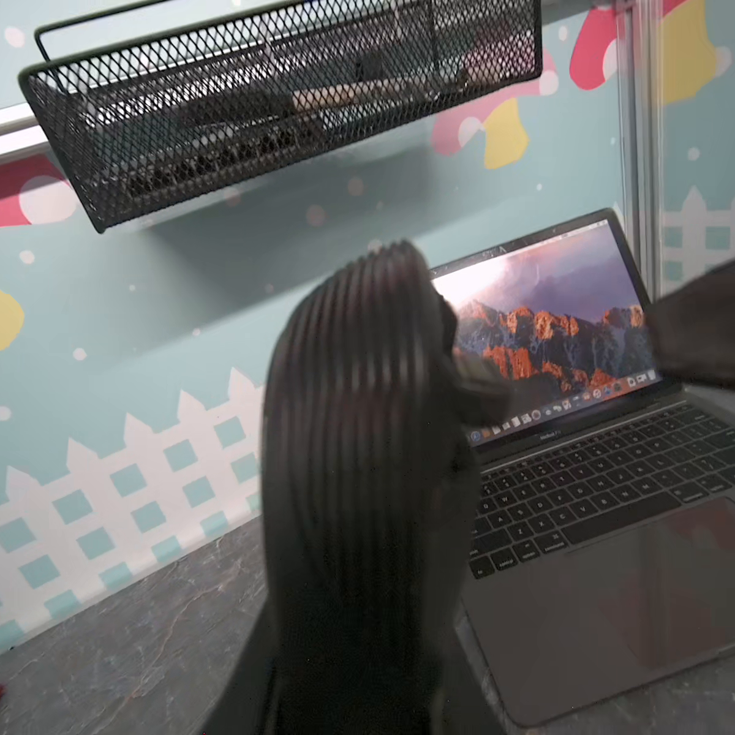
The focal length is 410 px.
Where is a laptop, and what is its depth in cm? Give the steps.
Position in the image: (667, 539)
Endpoints: (572, 220), (730, 651)
Span in pixels = √((730 − 572)² + (651 − 220)²) = 459 px
Real span ≈ 38.3 cm
Depth = focal length × real span ÷ span in pixels = 410 × 38.3 ÷ 459 = 34.2 cm
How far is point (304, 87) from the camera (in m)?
0.28
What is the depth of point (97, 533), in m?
0.47
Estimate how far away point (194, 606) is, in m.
0.40
